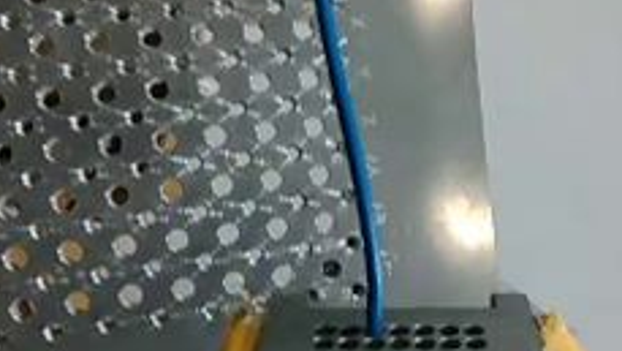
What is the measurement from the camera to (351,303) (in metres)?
0.337

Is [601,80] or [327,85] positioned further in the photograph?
[601,80]

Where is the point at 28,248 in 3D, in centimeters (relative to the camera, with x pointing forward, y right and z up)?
(32.5, -10.8, -2.9)

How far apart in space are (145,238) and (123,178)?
25 mm

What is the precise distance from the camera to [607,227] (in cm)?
38.0

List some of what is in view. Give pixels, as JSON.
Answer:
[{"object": "blue cable", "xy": [346, 126]}]

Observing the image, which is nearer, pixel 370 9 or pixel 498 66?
pixel 370 9

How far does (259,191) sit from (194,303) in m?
0.052

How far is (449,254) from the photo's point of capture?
0.342 meters

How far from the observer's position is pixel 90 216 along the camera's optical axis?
328 millimetres

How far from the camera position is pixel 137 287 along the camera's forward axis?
329 millimetres

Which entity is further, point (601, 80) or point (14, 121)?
point (601, 80)

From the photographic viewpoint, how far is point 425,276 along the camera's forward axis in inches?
13.42

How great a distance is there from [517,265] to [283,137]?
0.418ft

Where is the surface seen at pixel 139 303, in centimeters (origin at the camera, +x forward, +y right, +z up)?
(32.9, -6.7, -5.1)

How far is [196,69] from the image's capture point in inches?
13.11

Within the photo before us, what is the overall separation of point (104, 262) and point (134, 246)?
1.3cm

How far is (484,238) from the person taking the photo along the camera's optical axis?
344 mm
